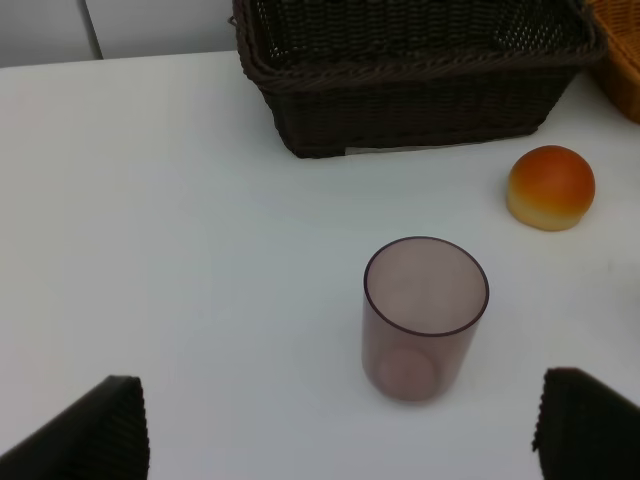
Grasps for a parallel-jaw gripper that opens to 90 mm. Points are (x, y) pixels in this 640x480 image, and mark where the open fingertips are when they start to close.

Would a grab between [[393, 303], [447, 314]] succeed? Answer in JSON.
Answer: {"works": false, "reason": "misses"}

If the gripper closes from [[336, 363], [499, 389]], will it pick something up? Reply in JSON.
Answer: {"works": false, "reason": "slips"}

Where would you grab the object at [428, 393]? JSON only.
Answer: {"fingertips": [[345, 290], [498, 328]]}

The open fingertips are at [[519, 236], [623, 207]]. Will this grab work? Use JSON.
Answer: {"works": false, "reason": "slips"}

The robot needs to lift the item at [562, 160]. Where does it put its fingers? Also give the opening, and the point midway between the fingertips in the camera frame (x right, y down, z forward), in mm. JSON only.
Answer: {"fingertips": [[499, 185], [600, 196]], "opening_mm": 76, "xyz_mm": [180, -37, 479]}

